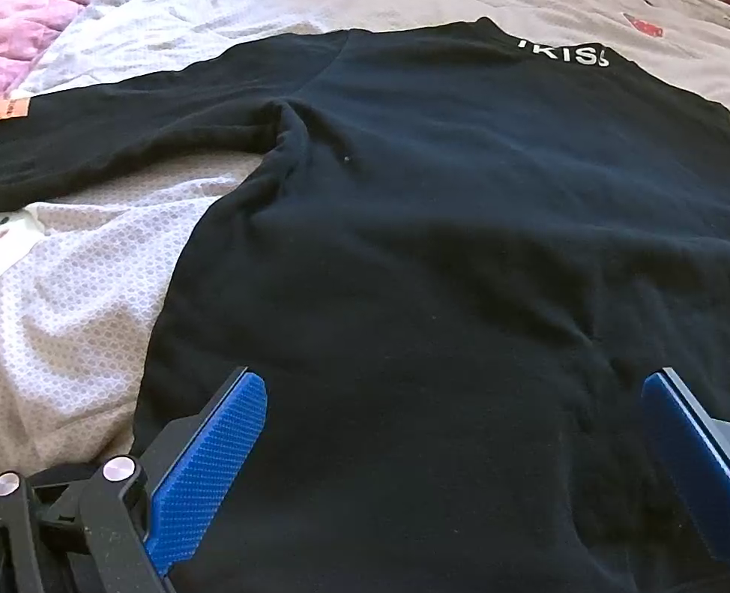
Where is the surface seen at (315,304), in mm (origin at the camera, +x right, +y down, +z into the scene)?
(-21, 4, 192)

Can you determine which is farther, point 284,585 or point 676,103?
point 676,103

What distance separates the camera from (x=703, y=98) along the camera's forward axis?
0.330m

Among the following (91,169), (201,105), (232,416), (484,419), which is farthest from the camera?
(201,105)

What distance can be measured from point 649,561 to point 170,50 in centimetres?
49.7

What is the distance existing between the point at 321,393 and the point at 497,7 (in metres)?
0.459

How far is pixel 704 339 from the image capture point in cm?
18.1

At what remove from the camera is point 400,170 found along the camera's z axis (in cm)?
24.3

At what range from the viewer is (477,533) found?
146 mm

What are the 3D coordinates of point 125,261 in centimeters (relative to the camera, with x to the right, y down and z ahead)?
(-12.2, -1.4, 21.1)

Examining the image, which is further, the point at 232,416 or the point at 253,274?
the point at 253,274

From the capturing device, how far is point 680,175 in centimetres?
26.5

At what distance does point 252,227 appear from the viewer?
0.206 metres

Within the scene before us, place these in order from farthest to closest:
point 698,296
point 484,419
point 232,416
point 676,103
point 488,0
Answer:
point 488,0 → point 676,103 → point 698,296 → point 484,419 → point 232,416

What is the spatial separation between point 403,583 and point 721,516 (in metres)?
0.107

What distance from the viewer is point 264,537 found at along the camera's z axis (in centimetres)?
14.7

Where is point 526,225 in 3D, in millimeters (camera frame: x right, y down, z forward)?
(77, -34, 211)

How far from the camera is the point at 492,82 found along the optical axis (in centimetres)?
31.8

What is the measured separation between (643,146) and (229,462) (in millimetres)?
334

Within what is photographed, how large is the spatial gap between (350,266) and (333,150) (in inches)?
3.31

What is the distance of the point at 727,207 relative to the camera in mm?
242

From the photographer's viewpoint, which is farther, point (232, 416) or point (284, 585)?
point (284, 585)

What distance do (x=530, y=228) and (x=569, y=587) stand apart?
0.162m
